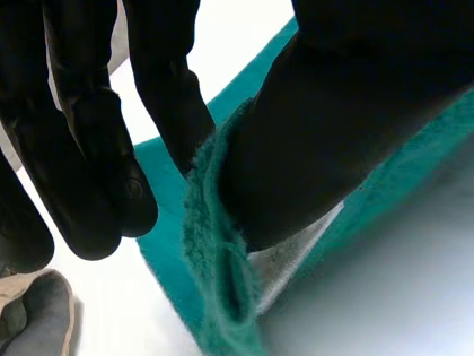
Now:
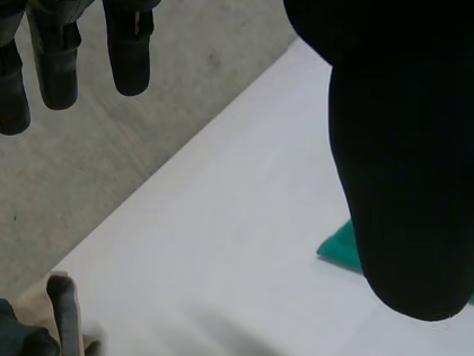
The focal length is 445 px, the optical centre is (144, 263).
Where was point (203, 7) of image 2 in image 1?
out of view
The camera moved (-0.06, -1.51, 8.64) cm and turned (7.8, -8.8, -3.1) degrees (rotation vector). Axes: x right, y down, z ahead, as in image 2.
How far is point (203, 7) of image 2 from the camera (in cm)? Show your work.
In image 1: out of view, so can't triangulate
Estimated depth ≈ 72.0 cm
